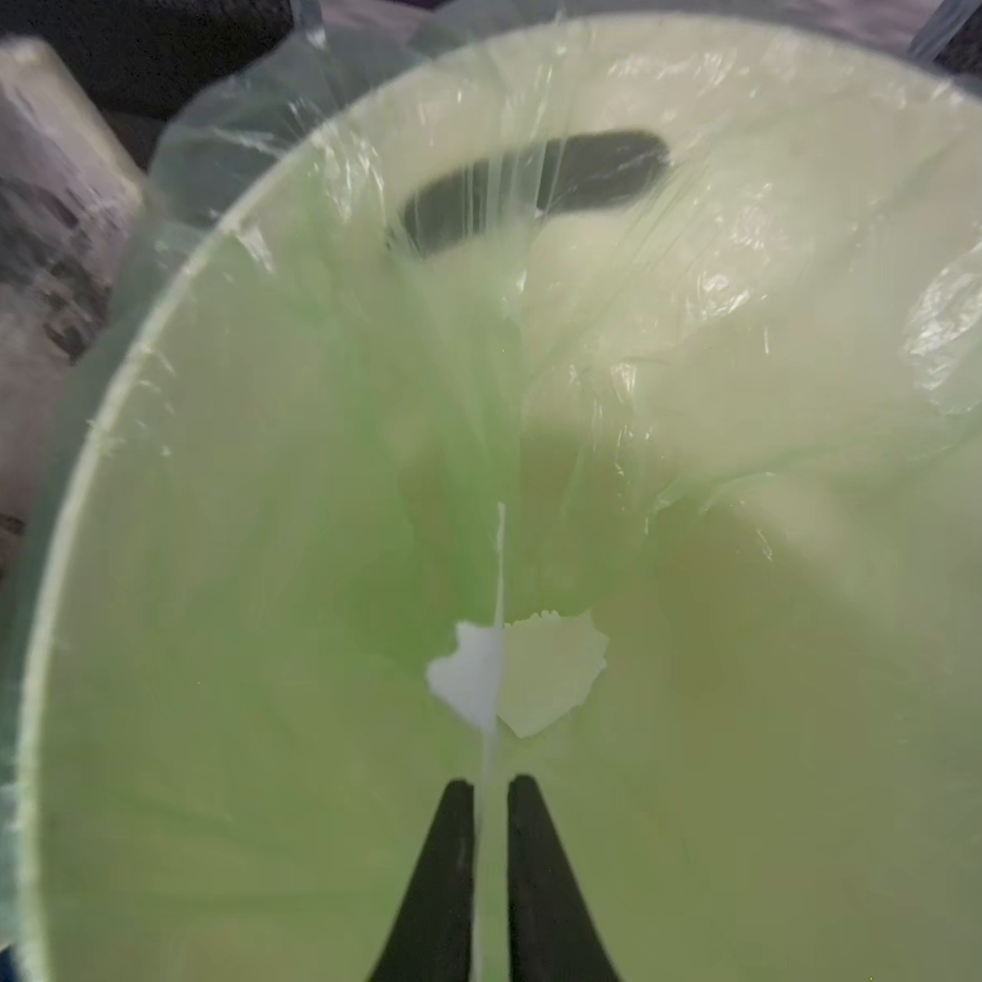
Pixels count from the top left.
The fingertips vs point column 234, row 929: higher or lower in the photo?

Higher.

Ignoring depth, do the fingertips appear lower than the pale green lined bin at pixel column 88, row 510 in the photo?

Yes.

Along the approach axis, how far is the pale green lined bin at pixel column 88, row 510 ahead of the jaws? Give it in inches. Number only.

0.4

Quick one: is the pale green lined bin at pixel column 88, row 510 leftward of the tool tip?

Yes.

